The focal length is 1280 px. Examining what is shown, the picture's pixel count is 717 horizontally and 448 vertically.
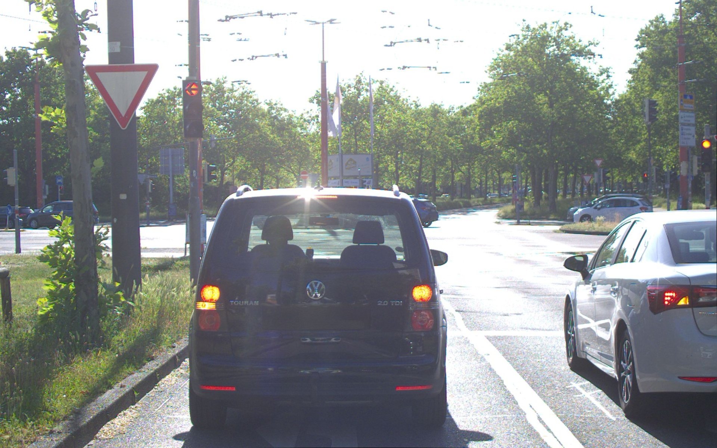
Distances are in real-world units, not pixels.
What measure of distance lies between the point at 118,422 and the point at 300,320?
61.7 inches

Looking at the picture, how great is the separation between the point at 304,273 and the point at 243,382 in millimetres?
1981

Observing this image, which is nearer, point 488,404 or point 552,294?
point 488,404

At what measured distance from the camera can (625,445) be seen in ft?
26.8

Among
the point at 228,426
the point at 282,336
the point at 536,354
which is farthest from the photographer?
the point at 536,354

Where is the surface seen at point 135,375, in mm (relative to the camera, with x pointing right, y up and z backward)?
(-1782, -1248, -10344)

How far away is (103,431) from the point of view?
8.22 metres

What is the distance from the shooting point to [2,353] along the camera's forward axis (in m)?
10.3

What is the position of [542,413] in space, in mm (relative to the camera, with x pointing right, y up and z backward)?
(1349, -1389, -9241)

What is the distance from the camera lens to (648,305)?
870 centimetres

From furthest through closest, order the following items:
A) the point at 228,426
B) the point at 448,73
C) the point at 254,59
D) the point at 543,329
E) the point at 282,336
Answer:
the point at 448,73 > the point at 254,59 > the point at 543,329 > the point at 228,426 > the point at 282,336

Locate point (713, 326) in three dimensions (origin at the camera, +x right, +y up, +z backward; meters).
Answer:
(2.29, -0.68, -8.20)

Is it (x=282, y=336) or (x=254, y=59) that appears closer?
(x=282, y=336)

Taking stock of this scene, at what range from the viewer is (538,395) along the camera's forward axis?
1017cm

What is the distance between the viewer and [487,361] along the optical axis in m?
12.4

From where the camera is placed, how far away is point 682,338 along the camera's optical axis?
8240 millimetres

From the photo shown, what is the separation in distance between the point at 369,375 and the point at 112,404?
6.79 ft

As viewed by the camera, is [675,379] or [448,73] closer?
[675,379]

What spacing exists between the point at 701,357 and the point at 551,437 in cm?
109

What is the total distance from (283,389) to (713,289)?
111 inches

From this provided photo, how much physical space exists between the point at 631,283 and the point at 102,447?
153 inches

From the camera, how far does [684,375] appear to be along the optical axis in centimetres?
825

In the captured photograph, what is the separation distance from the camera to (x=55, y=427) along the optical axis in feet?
25.8
